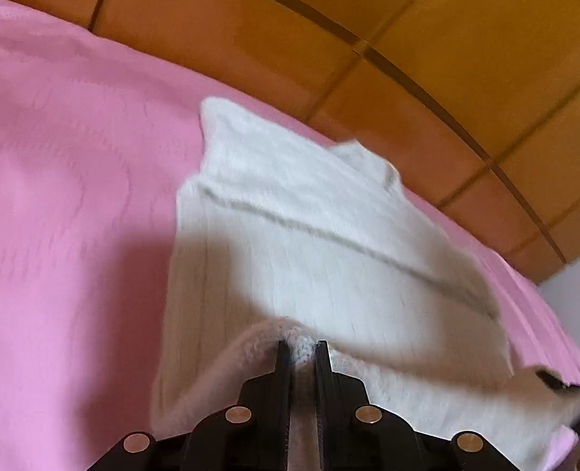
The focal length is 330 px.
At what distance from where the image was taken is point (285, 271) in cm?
28.0

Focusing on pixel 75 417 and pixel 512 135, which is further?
pixel 512 135

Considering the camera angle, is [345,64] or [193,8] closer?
[193,8]

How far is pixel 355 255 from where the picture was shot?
34.9 cm

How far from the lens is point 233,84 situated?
0.473 metres

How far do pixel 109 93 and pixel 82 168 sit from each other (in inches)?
5.68

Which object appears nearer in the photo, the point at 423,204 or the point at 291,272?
the point at 291,272

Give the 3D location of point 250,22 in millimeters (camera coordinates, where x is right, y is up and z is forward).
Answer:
(-58, 306, 395)

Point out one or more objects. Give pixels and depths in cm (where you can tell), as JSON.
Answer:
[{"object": "pink bedspread", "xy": [10, 245]}, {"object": "cream knitted sweater", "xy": [334, 241], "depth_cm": 34.5}, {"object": "wooden panelled headboard", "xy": [435, 22], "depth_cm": 38.4}]

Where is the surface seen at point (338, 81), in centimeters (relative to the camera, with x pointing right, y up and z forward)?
(7.3, 24.3, 47.4)

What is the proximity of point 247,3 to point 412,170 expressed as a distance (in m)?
0.429

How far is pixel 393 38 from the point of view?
0.412 m

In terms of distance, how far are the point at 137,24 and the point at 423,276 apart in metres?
0.541

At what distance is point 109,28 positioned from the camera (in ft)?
1.206

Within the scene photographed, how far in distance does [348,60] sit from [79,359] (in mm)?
493

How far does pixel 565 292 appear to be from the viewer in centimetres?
91.7

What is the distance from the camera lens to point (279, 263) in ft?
0.929

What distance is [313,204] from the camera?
0.352 meters
